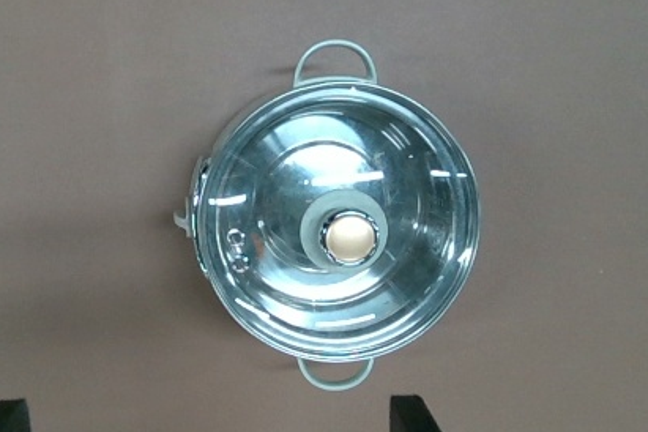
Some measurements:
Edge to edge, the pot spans ten inches.
